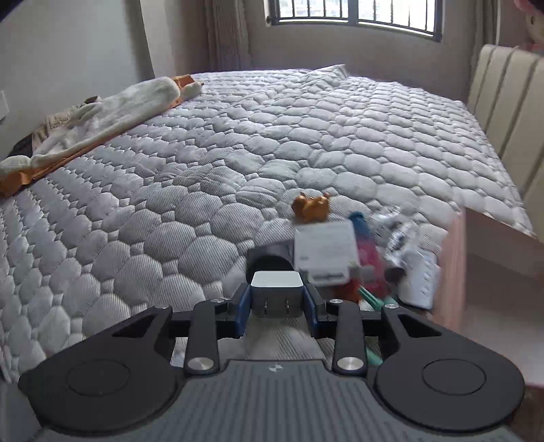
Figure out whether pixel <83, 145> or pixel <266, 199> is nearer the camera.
Pixel <266, 199>.
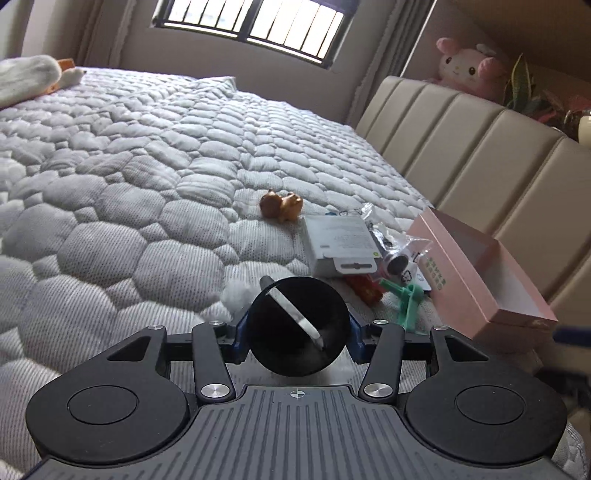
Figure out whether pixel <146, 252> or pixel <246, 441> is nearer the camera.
Pixel <246, 441>.
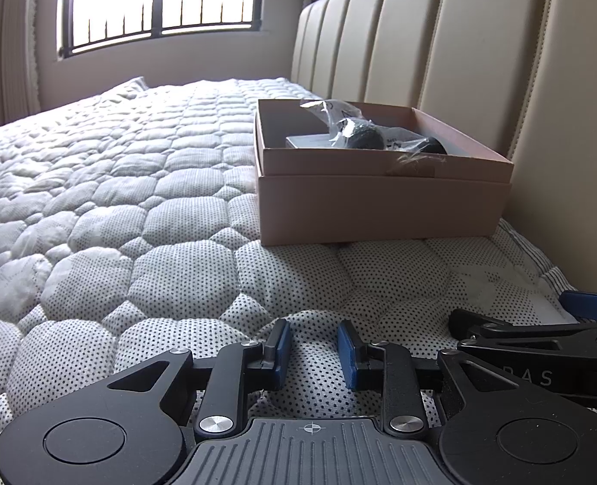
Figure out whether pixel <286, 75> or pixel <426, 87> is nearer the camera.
Pixel <426, 87>.
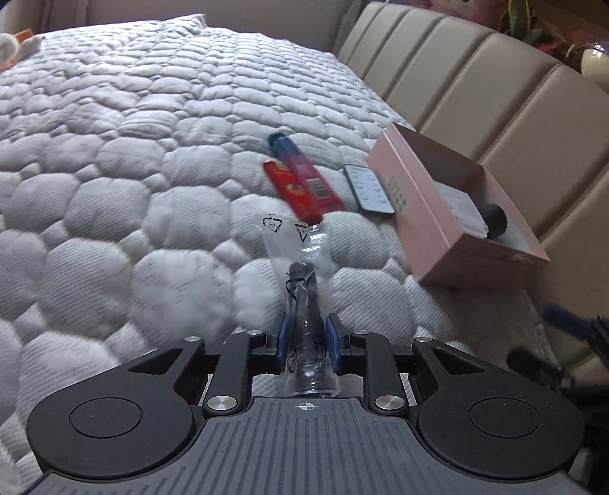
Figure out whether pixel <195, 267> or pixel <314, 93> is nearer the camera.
Pixel <195, 267>.
